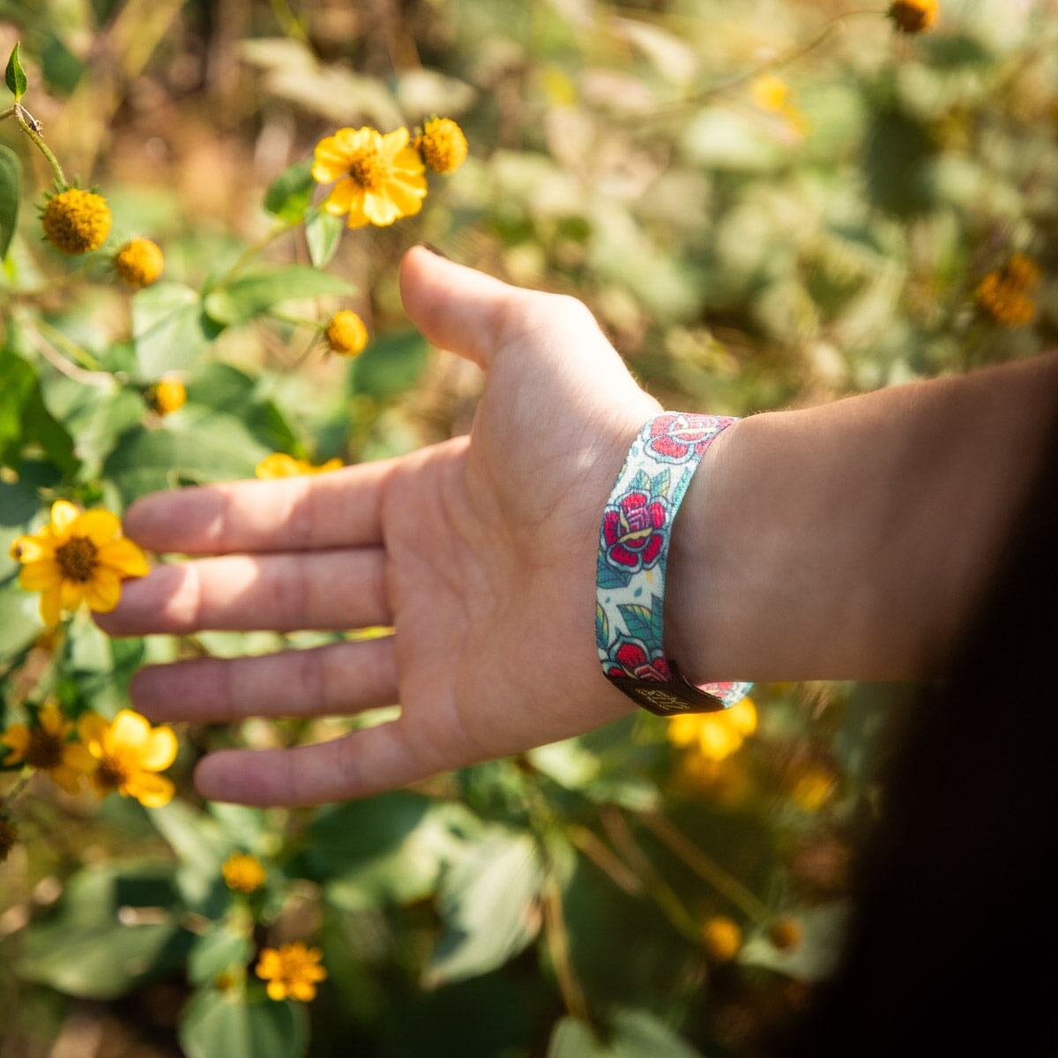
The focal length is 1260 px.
**Not the length, the width: how wide is the green leaf at (102, 935)?**
37 mm

**What is the maximum extent of the bracelet at (646, 566)?**
69 mm

**Give your best guess for how wide the bracelet at (646, 566) is.**
16 mm

**Quick one: is the sunlit leaf at (487, 905) under 60 mm wide?**
Yes

**closest to cam between the bracelet at (646, 566) and the green leaf at (102, 935)?**
The bracelet

**Estimate the camera's range to the sunlit leaf at (487, 905).**
368 mm

**What is the Euclidean distance between the green leaf at (102, 935) and the bracelet at (646, 566)?**
202 mm

